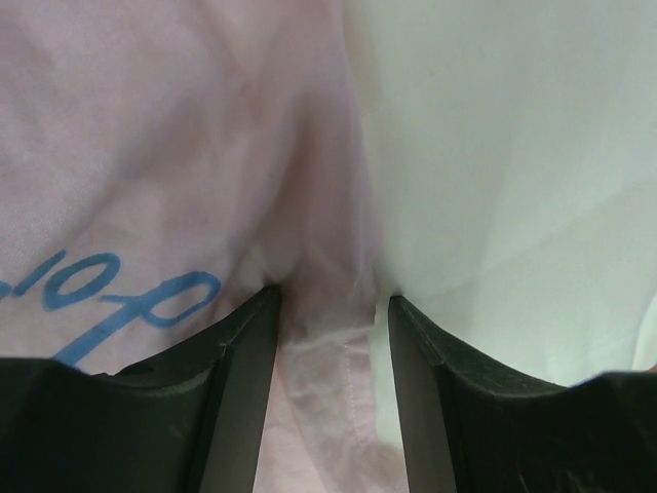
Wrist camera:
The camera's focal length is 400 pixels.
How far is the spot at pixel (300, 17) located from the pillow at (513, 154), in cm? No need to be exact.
7 cm
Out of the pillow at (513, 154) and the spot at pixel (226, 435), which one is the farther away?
The pillow at (513, 154)
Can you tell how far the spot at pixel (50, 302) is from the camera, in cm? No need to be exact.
11 cm
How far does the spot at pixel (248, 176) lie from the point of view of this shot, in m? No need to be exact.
0.11 m
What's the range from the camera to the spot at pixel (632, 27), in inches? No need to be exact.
4 in
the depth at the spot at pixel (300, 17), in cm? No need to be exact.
9 cm
